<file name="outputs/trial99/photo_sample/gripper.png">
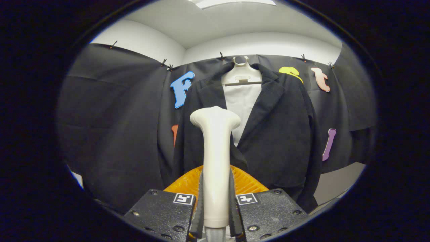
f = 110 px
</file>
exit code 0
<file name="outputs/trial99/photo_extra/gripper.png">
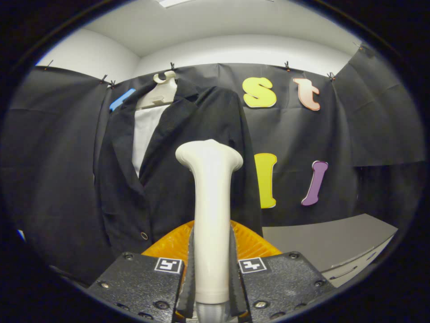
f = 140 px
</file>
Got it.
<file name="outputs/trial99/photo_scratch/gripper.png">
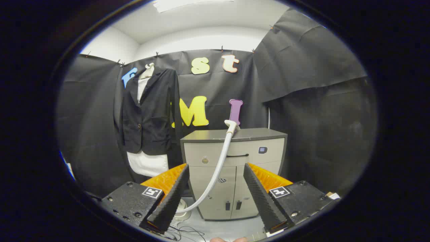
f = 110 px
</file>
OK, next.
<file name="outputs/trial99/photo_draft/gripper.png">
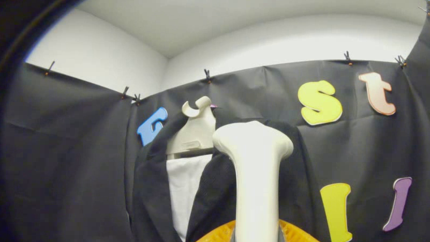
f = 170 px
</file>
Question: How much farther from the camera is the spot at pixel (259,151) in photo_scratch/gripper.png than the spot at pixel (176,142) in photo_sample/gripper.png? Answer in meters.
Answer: 0.117

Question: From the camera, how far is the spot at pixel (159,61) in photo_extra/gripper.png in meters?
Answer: 1.315

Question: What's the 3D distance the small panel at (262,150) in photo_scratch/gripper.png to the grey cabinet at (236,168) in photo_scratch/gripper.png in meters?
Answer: 0.167

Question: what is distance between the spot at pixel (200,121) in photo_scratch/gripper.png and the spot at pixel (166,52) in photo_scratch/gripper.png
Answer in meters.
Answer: 1.181

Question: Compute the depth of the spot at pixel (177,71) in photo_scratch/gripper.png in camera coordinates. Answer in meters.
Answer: 1.023

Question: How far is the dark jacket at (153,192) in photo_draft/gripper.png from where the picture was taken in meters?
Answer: 0.301

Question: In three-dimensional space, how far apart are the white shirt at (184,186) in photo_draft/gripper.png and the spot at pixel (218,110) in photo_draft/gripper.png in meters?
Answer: 0.188

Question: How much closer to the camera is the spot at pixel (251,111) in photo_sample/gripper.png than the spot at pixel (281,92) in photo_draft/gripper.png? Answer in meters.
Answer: 0.526

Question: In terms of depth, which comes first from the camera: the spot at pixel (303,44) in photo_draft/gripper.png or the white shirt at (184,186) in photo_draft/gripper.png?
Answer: white shirt at (184,186) in photo_draft/gripper.png

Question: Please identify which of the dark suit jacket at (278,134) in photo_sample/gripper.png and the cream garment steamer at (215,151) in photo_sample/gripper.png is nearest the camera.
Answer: cream garment steamer

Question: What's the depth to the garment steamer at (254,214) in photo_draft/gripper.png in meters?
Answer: 0.097

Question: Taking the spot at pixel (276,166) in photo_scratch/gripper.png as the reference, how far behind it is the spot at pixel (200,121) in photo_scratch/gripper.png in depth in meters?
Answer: 0.563

